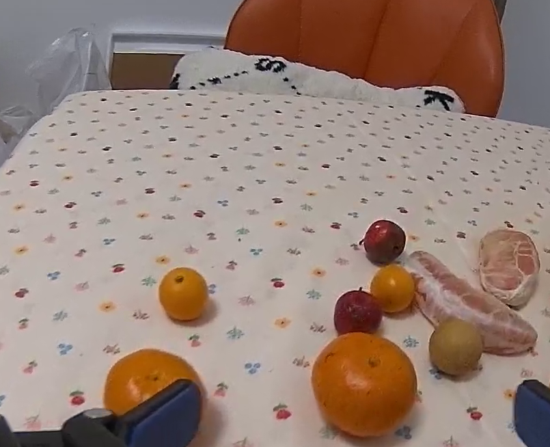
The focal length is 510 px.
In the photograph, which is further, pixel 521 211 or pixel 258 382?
pixel 521 211

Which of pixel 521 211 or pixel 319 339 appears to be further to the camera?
pixel 521 211

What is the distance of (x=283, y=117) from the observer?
1.627 ft

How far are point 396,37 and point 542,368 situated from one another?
0.739m

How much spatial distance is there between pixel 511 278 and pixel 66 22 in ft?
5.684

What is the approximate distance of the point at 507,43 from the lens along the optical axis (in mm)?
1671

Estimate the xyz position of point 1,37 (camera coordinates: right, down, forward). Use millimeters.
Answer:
(-1004, -673, 1555)

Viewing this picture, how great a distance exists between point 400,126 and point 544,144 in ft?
0.636

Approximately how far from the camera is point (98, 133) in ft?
1.397

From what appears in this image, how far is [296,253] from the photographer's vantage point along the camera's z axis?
1.009 ft

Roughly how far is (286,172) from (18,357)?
9.67 inches

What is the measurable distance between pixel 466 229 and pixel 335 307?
0.150 meters

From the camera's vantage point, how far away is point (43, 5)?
1.525 meters

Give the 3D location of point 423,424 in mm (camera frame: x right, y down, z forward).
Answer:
(65, 89, 207)

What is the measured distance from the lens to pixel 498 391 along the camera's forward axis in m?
0.225

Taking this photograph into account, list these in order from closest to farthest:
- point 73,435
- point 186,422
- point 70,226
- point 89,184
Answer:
point 73,435, point 186,422, point 70,226, point 89,184

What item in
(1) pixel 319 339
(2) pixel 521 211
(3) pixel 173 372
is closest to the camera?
(3) pixel 173 372

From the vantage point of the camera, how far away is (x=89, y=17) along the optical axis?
5.187ft

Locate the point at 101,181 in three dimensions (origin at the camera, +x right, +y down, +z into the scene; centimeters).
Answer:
(-12.8, -3.2, 35.7)

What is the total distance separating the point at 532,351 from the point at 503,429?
6.4cm

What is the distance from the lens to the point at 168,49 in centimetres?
162.7

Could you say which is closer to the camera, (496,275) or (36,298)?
(36,298)

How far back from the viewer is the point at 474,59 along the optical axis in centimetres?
76.0
